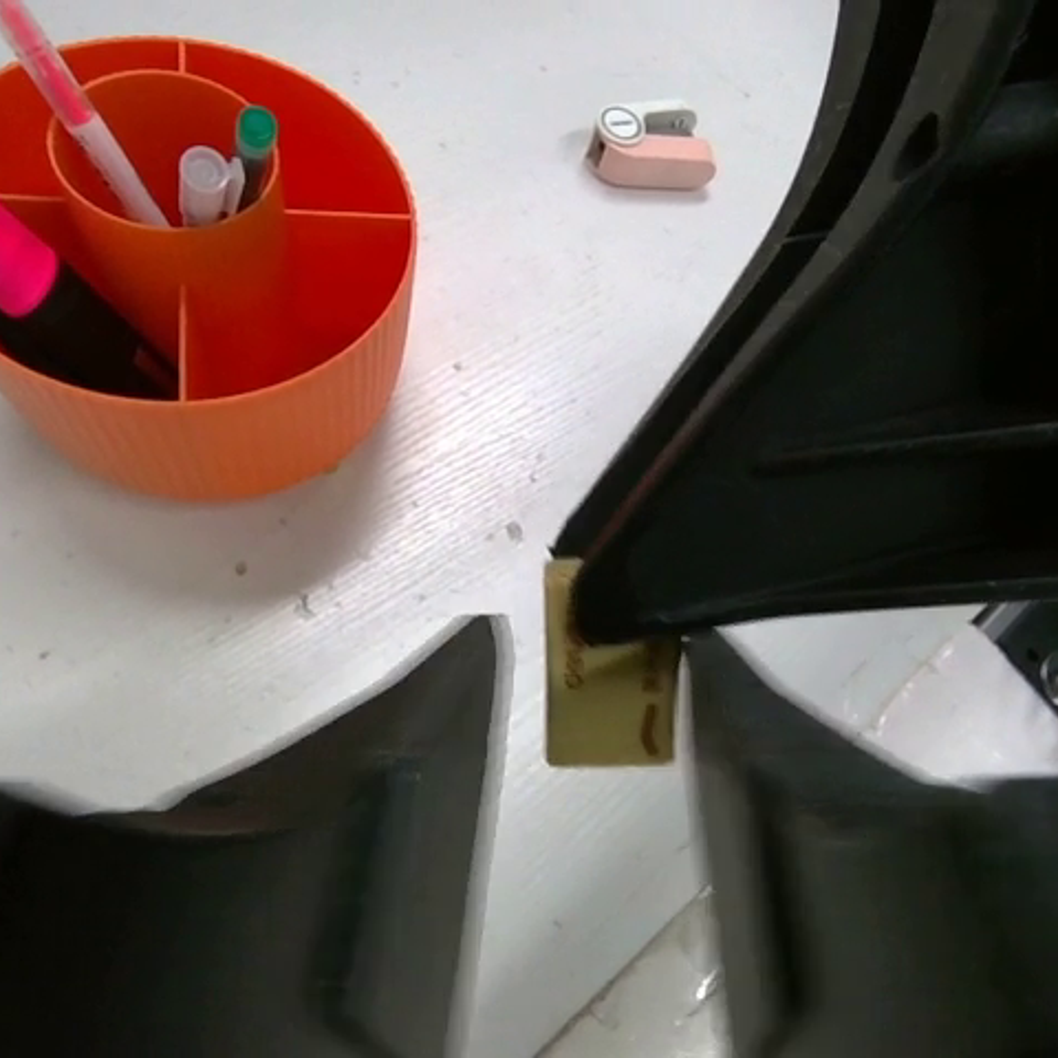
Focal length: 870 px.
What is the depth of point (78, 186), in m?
0.25
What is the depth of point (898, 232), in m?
0.11
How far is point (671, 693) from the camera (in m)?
0.14
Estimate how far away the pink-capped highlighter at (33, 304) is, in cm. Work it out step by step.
Real span ≈ 2.3 cm
Edges: (14, 325), (69, 267)
Span in pixels = √((69 - 14)² + (325 - 267)²) = 80 px
Depth = focal length × real span / span in pixels = 870 × 2.3 / 80 = 25.0 cm
